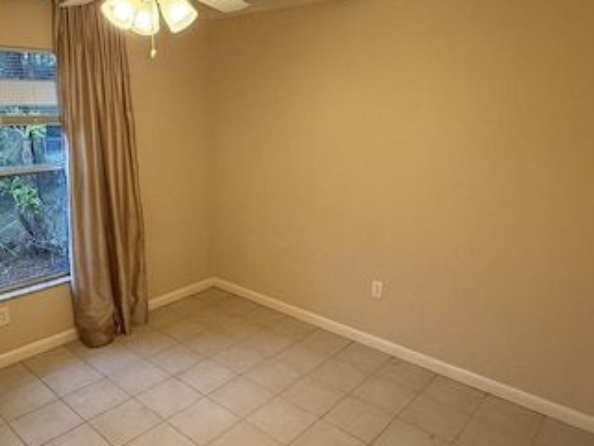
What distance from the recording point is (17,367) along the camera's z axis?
289cm

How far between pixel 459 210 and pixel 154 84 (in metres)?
2.30

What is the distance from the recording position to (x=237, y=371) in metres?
3.01

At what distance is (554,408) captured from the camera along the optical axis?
2.75 m

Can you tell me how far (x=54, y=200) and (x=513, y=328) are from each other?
9.68 feet

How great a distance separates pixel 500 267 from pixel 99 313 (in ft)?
8.33

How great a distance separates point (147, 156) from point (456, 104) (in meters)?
2.19

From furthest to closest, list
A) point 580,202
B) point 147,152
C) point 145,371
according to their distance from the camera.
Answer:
point 147,152
point 145,371
point 580,202

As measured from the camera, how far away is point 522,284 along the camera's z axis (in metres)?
2.72

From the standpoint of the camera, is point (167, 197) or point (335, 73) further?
point (167, 197)

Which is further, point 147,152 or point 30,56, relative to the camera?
point 147,152

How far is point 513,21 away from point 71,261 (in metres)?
2.98

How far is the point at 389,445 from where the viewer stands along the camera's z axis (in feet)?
8.12

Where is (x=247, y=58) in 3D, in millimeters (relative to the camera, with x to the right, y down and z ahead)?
(-402, -1261, 3514)

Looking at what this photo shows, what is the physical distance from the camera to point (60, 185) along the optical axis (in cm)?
307

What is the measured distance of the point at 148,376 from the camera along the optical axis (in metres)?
2.89

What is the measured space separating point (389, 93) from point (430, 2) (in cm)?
53

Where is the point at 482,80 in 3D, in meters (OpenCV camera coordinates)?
(0.96, -0.77, 2.60)

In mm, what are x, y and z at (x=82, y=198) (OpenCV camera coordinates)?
(-1434, -165, 2981)

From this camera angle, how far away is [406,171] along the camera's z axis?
2976 millimetres

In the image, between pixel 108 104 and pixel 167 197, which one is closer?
pixel 108 104

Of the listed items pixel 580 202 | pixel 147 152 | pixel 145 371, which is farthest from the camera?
pixel 147 152

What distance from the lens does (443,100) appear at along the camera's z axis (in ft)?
9.00
